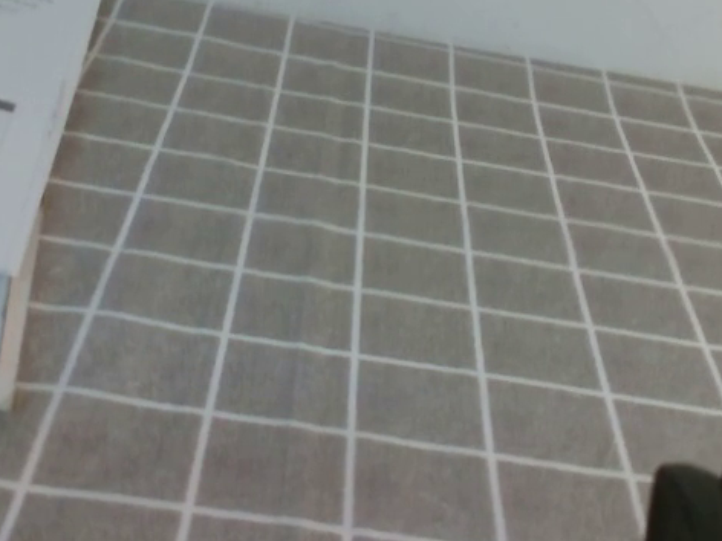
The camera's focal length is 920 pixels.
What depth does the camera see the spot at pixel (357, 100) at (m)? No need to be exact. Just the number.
0.50
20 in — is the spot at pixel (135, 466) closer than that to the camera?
yes
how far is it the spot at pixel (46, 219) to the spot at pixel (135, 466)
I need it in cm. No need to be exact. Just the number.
13
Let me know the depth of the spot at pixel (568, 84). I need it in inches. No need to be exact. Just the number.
22
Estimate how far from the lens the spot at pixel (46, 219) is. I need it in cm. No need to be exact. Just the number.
37
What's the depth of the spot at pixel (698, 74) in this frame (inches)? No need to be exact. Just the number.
23
